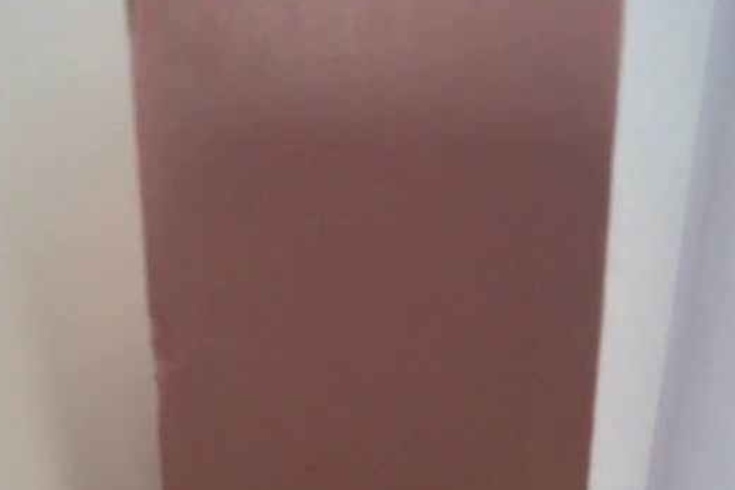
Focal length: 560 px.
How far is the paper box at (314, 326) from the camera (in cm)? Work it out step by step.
Actual size ≈ 4.2 cm
Edges: (152, 326), (600, 326)
Apparent size = 600 - 152 = 448 px
Distance = focal length * actual size / apparent size = 560 * 4.2 / 448 = 5.2 cm
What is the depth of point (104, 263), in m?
0.118
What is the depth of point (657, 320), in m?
0.359
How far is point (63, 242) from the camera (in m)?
0.112
